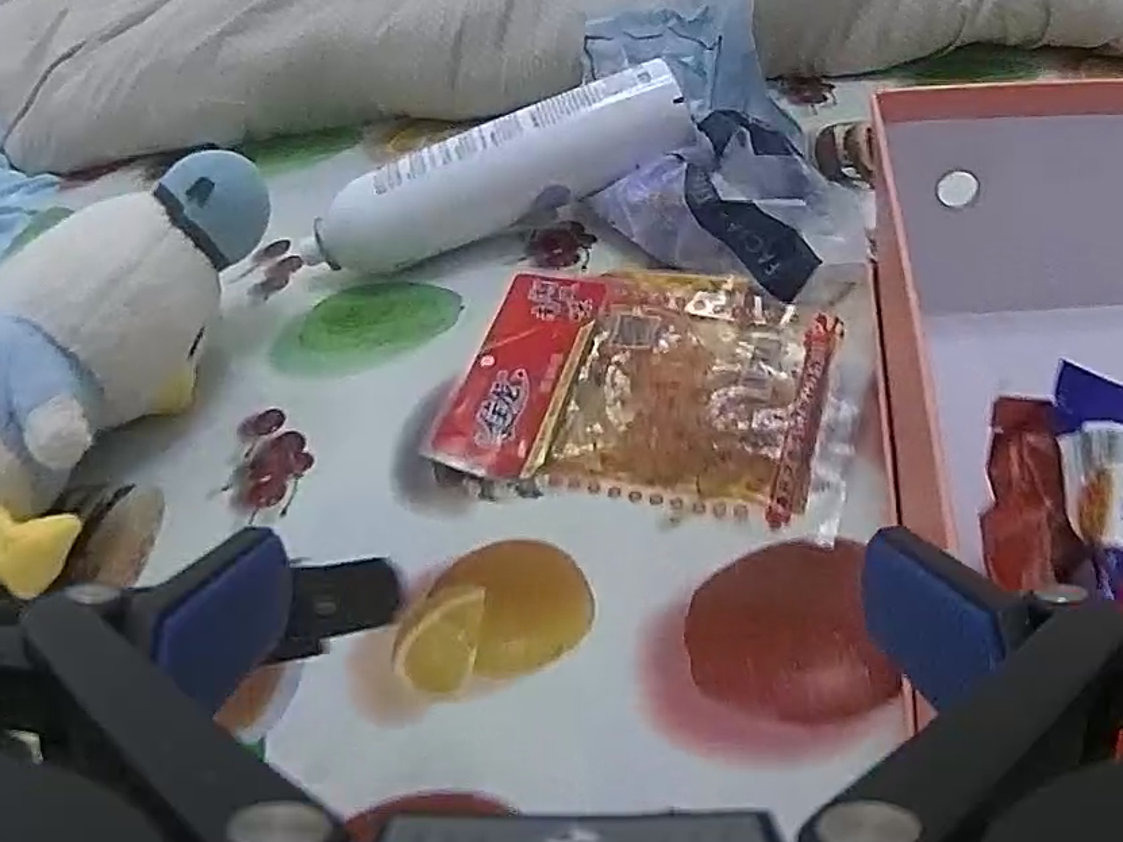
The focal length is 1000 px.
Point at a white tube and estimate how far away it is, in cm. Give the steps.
Pixel: (511, 169)
Endpoints: (318, 247), (684, 100)
Apparent span = √((684 - 318)² + (247 - 100)²) = 394 px
True span ≈ 22.0 cm
Distance = focal length · true span / apparent span = 1000 · 22.0 / 394 = 55.8 cm
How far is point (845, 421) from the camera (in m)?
0.395
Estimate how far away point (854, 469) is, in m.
0.389
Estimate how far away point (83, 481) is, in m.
0.465
